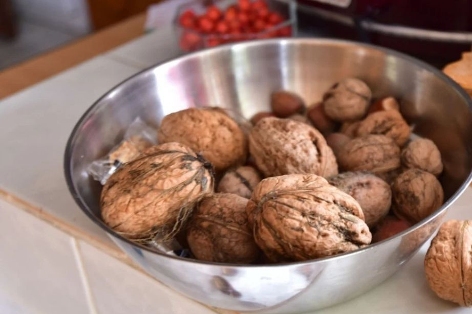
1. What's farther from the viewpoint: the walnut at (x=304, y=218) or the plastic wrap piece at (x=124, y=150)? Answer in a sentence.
The plastic wrap piece sits farther back.
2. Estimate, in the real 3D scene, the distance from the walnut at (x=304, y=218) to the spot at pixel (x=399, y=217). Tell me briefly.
Close to 7.7 centimeters.
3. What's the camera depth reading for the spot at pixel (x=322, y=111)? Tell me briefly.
Close to 50.2 centimeters.
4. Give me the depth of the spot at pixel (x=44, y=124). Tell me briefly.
53.5 centimeters from the camera.
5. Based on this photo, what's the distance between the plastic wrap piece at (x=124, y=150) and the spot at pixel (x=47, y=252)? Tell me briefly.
~8.1 centimeters
